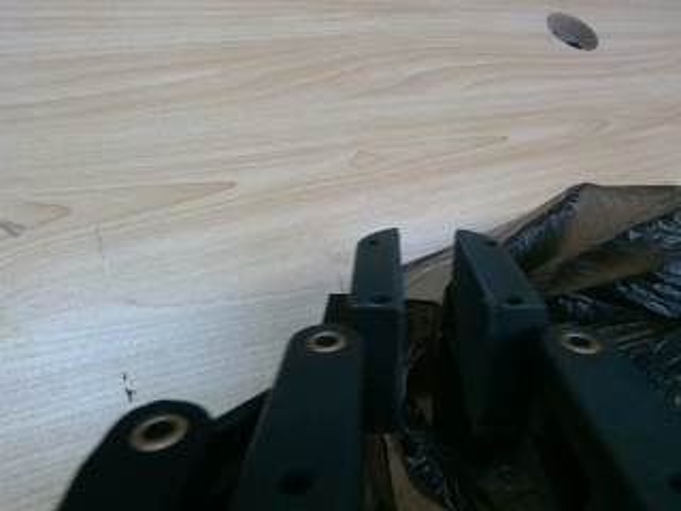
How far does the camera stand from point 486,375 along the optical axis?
0.079 m

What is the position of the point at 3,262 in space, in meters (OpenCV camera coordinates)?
(-0.134, 0.003, 0.195)

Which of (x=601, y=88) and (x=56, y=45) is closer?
(x=56, y=45)

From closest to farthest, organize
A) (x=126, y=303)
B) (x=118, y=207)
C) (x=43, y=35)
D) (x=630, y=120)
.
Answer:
(x=126, y=303), (x=118, y=207), (x=43, y=35), (x=630, y=120)

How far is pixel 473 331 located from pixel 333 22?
0.293 metres

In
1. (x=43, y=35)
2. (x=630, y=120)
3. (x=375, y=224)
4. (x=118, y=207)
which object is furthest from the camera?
(x=630, y=120)

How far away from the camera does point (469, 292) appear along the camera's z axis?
0.291 feet

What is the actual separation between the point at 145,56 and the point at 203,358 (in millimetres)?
180

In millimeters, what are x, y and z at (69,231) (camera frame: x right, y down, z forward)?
(-115, -10, 207)

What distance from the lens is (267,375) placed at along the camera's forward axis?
0.626ft

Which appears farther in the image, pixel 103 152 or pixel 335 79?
pixel 335 79

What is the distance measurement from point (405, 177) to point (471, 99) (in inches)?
3.72

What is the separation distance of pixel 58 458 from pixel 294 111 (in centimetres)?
19.7

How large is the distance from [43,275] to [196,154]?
0.088 m

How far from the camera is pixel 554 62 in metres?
0.351

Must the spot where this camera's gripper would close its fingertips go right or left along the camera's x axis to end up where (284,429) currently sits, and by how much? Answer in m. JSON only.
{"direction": "left", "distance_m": 0.027}

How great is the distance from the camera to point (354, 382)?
0.210ft

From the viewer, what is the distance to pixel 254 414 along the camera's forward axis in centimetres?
7.1

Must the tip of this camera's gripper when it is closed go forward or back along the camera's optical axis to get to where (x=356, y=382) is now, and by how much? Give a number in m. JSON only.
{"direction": "back", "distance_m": 0.047}

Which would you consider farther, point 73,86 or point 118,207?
point 73,86

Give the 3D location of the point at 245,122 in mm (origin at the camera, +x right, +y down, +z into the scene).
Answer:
(-51, -73, 257)

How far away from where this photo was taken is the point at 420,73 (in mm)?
309

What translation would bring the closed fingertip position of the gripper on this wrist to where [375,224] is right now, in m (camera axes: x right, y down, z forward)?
(-0.002, -0.023, 0.128)

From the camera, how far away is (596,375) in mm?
62

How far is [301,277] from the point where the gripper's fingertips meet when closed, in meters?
0.111

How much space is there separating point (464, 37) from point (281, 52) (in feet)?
0.478

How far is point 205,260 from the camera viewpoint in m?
0.211
